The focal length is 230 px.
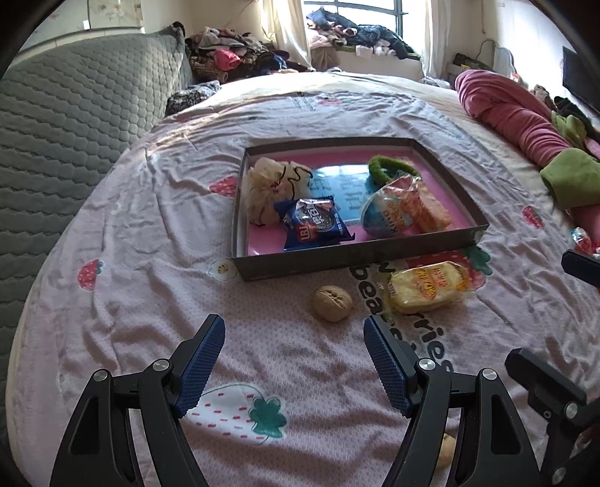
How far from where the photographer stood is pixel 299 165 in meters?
0.27

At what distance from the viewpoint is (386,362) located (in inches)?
3.30

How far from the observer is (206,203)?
1.011 ft

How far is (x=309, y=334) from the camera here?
188 millimetres

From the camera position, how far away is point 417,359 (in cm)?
7.7

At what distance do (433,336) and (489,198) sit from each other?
10.91 inches

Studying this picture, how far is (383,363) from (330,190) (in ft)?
0.83

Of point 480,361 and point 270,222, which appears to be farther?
point 270,222

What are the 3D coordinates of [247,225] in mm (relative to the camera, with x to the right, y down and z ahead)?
(-58, -37, 266)

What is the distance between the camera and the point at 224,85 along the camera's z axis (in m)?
1.11

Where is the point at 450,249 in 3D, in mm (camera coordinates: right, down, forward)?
(182, -8, 230)

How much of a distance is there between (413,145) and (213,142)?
0.40 metres

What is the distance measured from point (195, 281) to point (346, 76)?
1.35m

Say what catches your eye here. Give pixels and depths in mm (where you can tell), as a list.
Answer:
- walnut (333, 302): 188 mm
- grey quilted headboard (68, 112)
- yellow cake pack (428, 287): 181 mm
- dark shallow box (349, 257): 221 mm
- blue cookie pack (311, 223): 232 mm
- window (369, 12)

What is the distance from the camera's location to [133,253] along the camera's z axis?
25.6cm

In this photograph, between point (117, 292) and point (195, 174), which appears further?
point (195, 174)

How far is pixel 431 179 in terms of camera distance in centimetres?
31.0

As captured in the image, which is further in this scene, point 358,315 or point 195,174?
point 195,174
